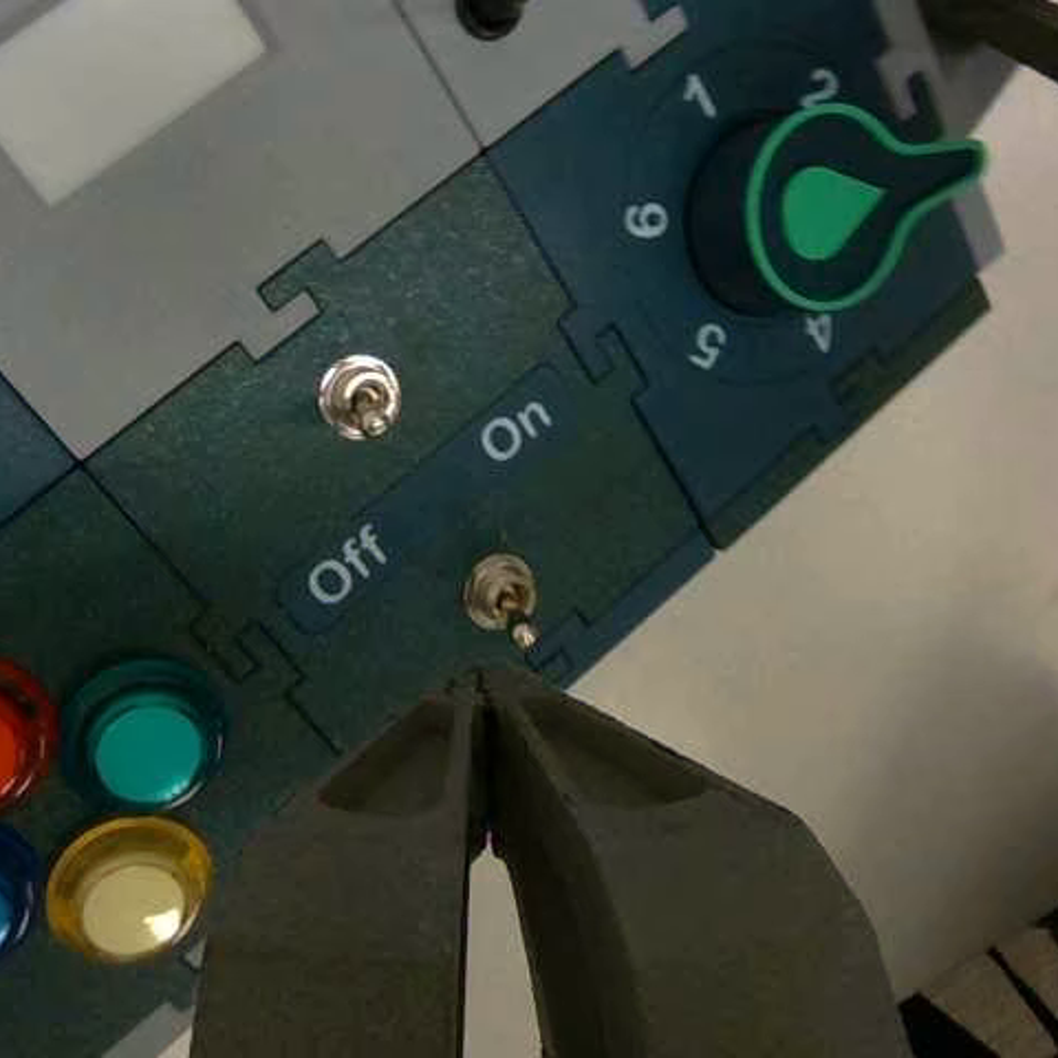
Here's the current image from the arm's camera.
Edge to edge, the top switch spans 0.017 meters.
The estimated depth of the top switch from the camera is 0.192 meters.
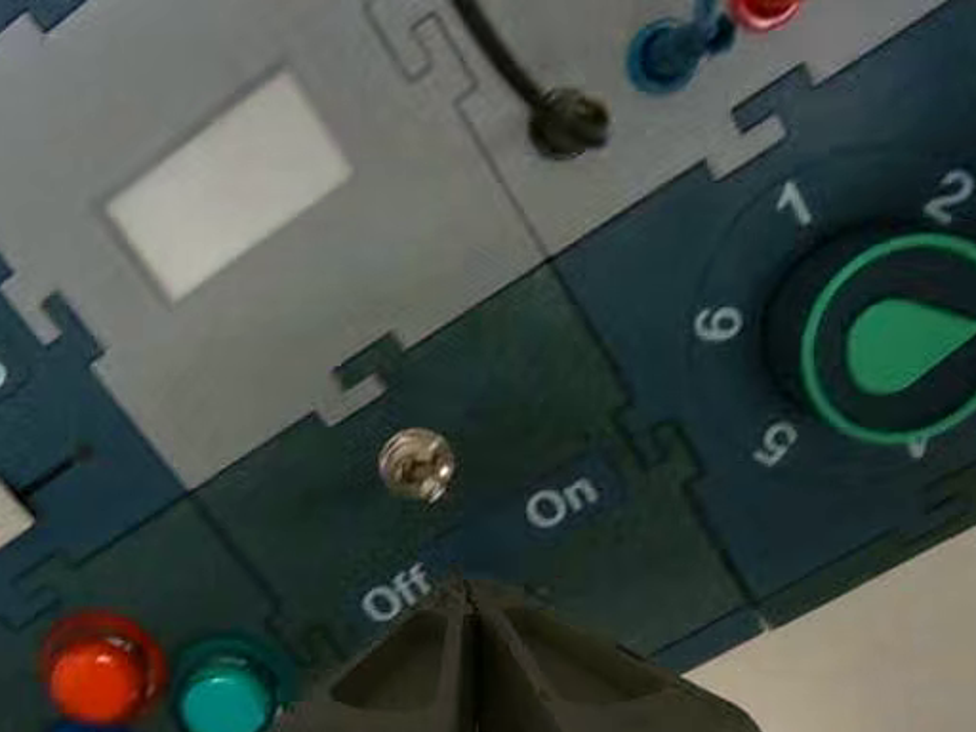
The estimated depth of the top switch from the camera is 0.196 meters.
